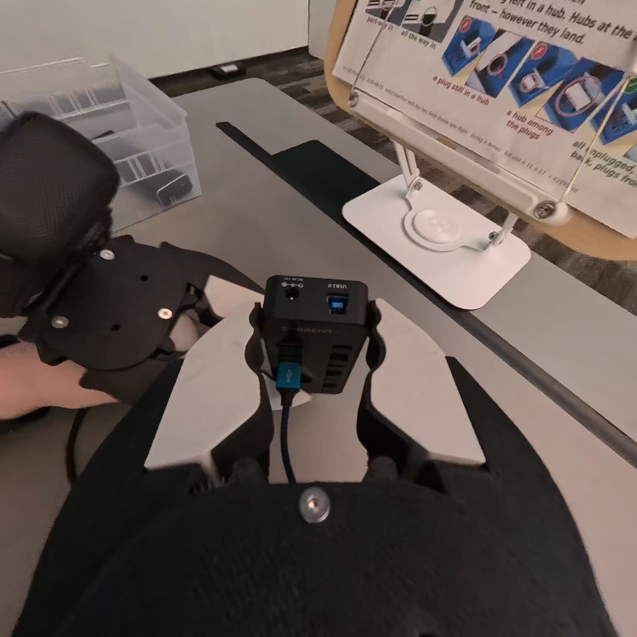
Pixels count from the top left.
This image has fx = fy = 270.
What's the range from the camera to the point at (587, 284), in inches?
52 in

Please tell me the depth of the point at (447, 333) as seen from the camera. (Unit: inches)
11 in

please estimate depth for the point at (512, 331)
(Unit: inches)
12 in

How far is the point at (91, 278) from where the picture was taken, in inches?
5 in

In this picture, how far from the camera is the point at (267, 172), in inches?
16 in

